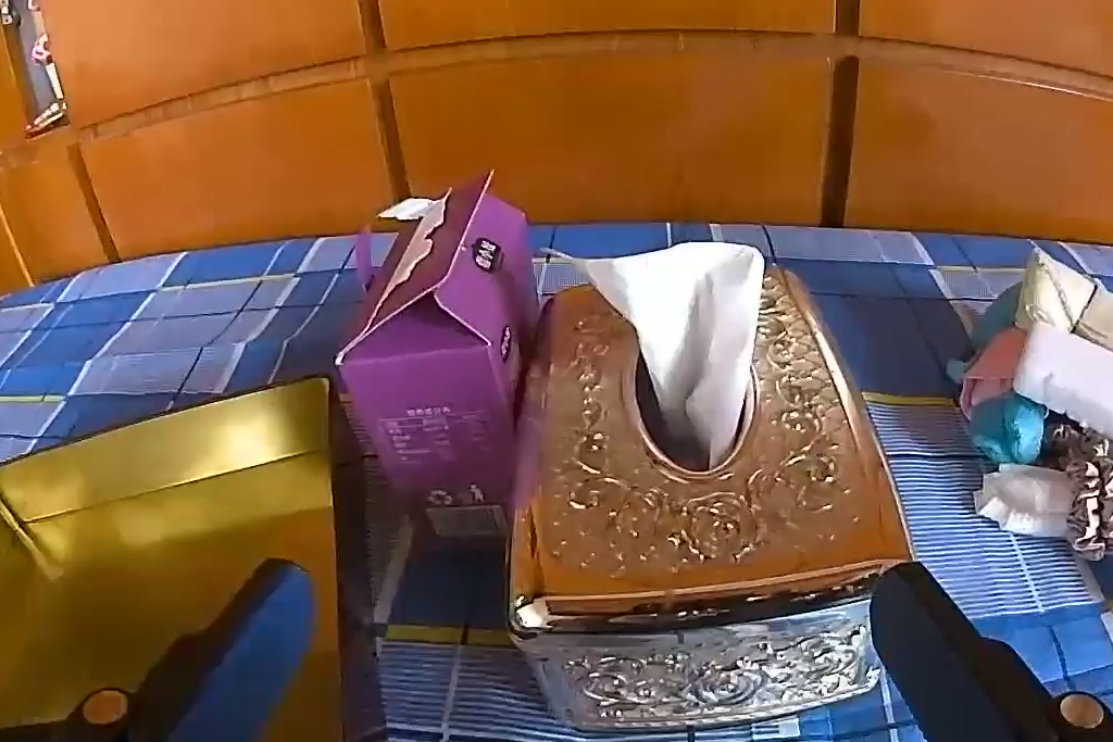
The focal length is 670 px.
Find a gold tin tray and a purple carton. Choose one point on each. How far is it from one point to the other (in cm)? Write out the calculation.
Gold tin tray: pixel (80, 557), depth ≈ 30.0 cm
Purple carton: pixel (430, 366), depth ≈ 22.9 cm
Gap across the image ≈ 27.4 cm
Depth gap = 30.0 − 22.9 = 7.1 cm
Distance = √(gap across the image² + depth gap²) = √(27.4² + 7.1²) = 28.3 cm
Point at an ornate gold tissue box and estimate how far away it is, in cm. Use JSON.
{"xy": [672, 596], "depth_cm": 16.6}
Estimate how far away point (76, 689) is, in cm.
23.3
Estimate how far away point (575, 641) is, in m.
0.17
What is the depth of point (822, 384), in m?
0.21
